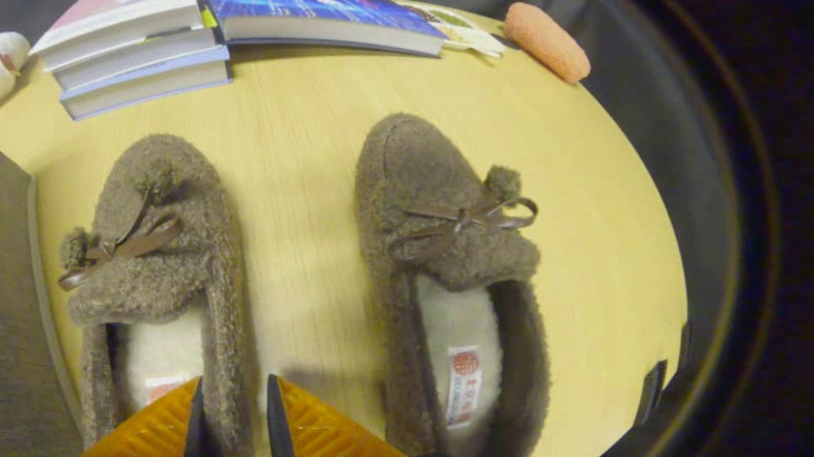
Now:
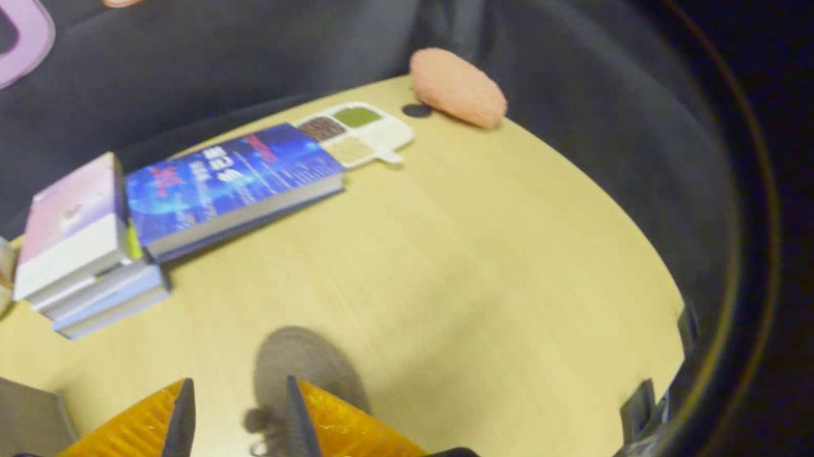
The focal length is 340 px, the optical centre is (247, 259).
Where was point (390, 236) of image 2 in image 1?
[483, 105]
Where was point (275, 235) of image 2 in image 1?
[366, 63]
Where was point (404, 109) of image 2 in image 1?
[493, 35]
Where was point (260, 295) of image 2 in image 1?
[346, 104]
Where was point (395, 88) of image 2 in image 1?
[484, 22]
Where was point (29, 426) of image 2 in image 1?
out of view
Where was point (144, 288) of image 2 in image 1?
[202, 62]
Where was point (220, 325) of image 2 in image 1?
[290, 120]
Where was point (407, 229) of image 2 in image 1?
[498, 107]
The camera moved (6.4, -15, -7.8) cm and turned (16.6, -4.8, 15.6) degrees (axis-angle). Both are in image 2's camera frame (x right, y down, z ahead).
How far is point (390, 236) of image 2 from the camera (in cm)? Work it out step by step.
Match in image 1: (483, 105)
Lens distortion: too large to triangulate
Depth by eye ≈ 38.7 cm
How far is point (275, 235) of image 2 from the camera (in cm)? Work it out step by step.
Match in image 1: (366, 63)
Lens distortion: too large to triangulate
Depth by eye ≈ 43.4 cm
